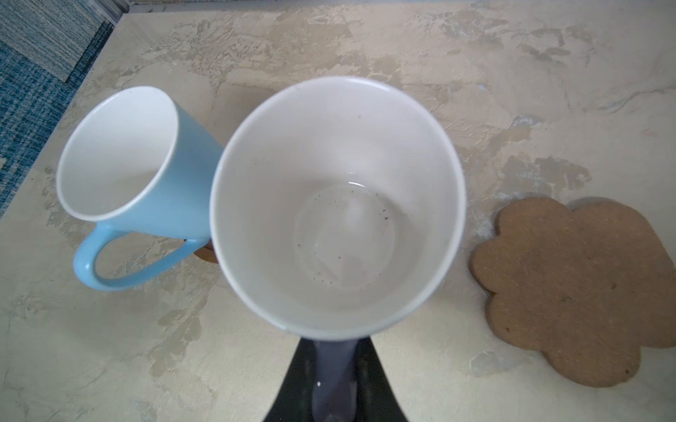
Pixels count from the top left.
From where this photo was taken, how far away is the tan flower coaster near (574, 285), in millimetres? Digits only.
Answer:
164
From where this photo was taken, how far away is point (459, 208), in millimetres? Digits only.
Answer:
74
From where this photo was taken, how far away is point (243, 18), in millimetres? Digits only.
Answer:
331
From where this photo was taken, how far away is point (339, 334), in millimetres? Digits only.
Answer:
68
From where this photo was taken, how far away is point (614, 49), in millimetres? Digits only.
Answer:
212
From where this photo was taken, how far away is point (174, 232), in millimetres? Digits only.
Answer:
166
